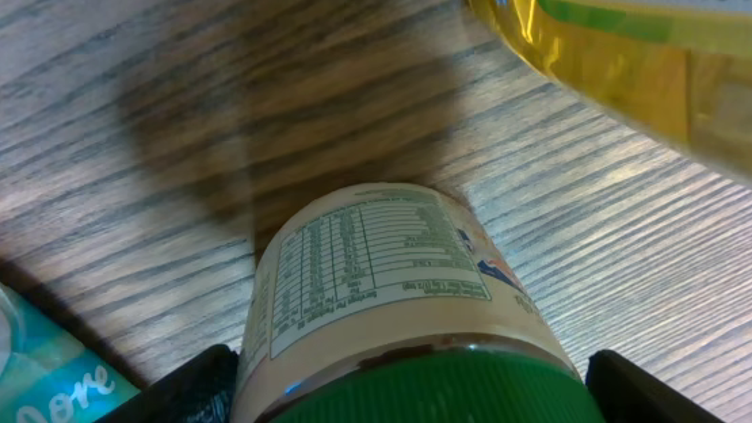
(1) To drag a cursor across this photo from the bottle at 712,53 to the green ribbed lid at 447,401, which way would you move the mouse, left or right? Answer in JSON.
Solution: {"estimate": "left"}
(2) Sweeping the green ribbed lid at 447,401 farther from the bottle at 712,53: fingers go on which side of the green ribbed lid at 447,401, right or left, in the camera view? Answer in JSON.
Solution: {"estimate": "right"}
